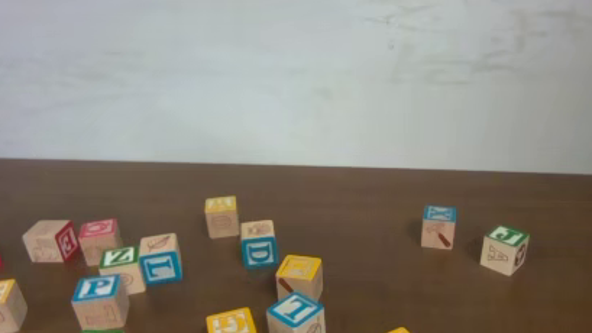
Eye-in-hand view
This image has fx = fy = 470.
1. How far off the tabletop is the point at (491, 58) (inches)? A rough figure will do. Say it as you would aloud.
Six inches.
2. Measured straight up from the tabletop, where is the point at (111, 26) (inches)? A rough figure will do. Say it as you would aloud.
Seven inches.
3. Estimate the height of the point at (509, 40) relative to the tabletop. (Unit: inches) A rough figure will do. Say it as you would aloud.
Seven inches.
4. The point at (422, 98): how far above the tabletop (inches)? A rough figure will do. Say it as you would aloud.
Four inches.
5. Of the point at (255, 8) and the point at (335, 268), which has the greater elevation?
The point at (255, 8).
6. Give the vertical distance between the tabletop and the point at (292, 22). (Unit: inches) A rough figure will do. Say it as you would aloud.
Seven inches.
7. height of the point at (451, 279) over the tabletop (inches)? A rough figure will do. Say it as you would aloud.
Zero inches.
